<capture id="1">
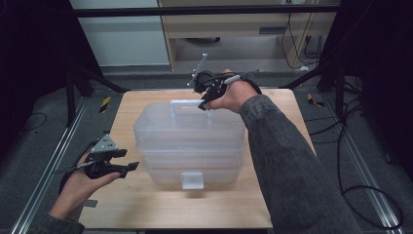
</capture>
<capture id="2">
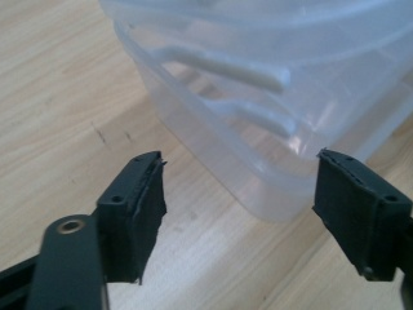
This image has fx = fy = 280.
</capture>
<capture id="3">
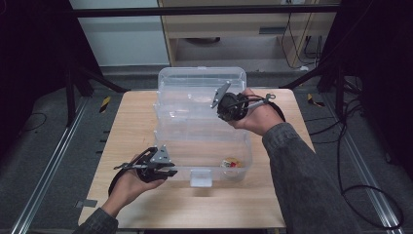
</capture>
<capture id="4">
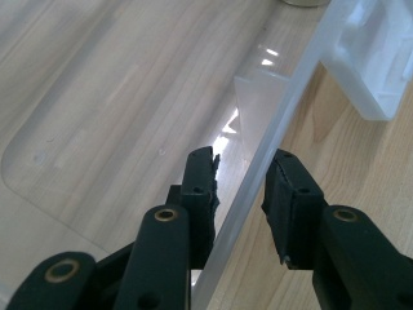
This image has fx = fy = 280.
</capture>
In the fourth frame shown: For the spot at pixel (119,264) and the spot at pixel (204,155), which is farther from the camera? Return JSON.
{"result": "spot at pixel (204,155)"}
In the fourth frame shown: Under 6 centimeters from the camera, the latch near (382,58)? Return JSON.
{"result": false}
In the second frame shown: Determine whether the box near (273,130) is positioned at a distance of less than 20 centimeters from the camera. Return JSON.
{"result": false}
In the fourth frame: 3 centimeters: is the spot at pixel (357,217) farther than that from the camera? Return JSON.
{"result": true}
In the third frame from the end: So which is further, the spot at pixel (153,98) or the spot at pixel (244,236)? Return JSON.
{"result": "spot at pixel (153,98)"}
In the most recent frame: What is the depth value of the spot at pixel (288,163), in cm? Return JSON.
{"result_cm": 9.1}
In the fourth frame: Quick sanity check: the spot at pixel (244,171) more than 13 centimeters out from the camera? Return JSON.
{"result": true}
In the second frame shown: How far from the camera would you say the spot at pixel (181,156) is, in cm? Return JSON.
{"result_cm": 25.6}
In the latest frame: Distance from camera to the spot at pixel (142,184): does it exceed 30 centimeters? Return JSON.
{"result": false}
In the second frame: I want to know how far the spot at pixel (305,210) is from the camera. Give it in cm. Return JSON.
{"result_cm": 22.9}
